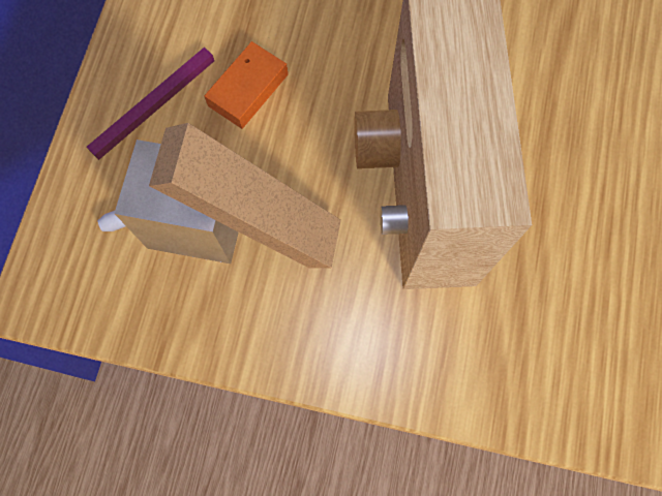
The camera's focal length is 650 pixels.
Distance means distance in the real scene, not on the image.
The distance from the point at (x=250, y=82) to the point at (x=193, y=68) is 5.4 centimeters.
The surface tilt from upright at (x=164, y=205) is 90 deg.
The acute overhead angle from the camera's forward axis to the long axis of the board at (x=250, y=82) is 36 deg.
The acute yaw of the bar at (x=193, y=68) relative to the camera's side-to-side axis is 46 deg.
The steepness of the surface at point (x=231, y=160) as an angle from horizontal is 53 deg.
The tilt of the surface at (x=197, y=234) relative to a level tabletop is 90 deg.
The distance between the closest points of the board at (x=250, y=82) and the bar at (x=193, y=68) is 2.3 centimeters.
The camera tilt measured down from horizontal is 73 deg.
